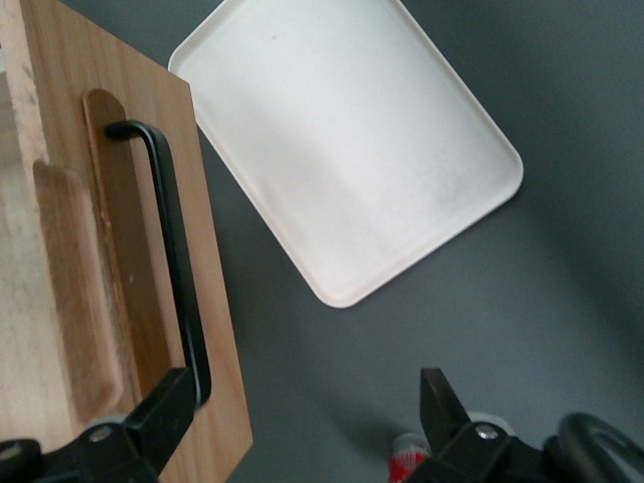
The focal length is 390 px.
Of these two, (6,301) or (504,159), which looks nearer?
(6,301)

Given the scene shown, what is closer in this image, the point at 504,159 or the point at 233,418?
the point at 233,418

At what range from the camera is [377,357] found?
1.509 ft

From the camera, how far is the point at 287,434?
49.7cm

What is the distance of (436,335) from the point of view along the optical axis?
44.1 cm

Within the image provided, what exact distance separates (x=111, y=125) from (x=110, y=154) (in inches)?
0.59

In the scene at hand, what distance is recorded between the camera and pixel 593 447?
0.277 feet

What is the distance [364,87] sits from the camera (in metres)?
0.433

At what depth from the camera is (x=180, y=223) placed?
19.7 cm

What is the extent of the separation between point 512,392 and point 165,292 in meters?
0.395

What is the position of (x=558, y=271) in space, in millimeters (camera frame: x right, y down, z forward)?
(244, 31, 404)

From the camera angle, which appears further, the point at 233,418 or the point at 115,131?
the point at 233,418

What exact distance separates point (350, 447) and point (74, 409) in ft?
1.330

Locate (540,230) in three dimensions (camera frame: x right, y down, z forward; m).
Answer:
(0.225, -0.012, 0.405)

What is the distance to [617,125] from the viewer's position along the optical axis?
0.380 metres

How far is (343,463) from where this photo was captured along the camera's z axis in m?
0.482

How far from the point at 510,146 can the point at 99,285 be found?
15.46 inches
